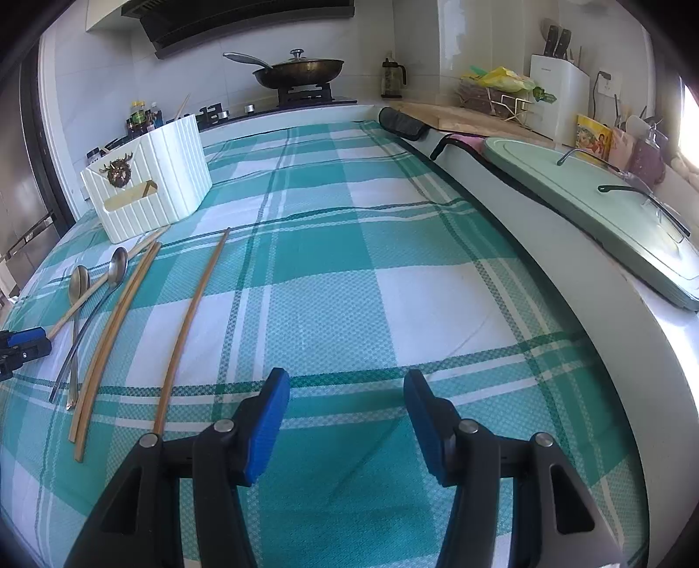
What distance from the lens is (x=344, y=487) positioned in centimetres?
9.5

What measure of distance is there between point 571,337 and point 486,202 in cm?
14.8

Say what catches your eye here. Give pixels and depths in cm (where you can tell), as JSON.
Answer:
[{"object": "green lid", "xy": [603, 209]}, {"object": "lidded wok", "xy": [302, 69]}, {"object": "single chopstick", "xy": [187, 321], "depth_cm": 16.5}, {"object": "knife block", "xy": [559, 91]}]

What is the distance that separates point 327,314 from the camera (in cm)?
16.4

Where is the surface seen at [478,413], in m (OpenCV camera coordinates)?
(0.065, 0.054, 0.111)

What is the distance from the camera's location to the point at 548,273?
6.01 inches

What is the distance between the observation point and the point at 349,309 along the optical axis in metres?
0.165

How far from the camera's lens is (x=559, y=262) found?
136 millimetres

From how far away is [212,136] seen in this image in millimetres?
566

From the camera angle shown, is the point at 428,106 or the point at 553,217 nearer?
the point at 553,217

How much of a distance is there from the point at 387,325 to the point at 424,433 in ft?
0.260

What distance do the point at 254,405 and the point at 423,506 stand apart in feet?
0.266

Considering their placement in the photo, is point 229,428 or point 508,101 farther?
point 508,101

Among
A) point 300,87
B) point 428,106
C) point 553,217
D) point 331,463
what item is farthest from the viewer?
point 300,87

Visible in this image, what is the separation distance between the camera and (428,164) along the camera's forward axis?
319 mm

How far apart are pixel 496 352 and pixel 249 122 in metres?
0.744

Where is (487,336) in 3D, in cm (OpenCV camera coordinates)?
(8.4, 2.0, 14.2)

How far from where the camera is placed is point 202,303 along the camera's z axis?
0.581 feet
